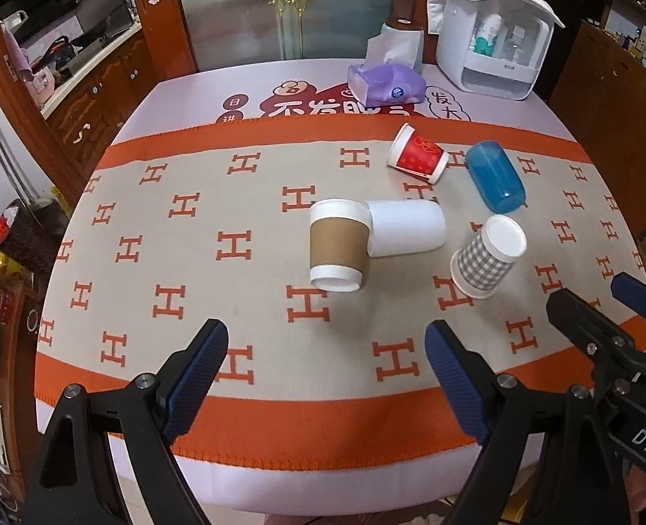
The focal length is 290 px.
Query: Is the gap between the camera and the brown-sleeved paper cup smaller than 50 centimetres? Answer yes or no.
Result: yes
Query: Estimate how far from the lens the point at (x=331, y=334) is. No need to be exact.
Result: In camera coordinates, the point at (x=331, y=334) has a depth of 31 centimetres.
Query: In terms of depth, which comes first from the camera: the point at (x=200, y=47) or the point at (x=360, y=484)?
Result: Weighing the point at (x=200, y=47) against the point at (x=360, y=484) for camera distance, the nearer is the point at (x=360, y=484).
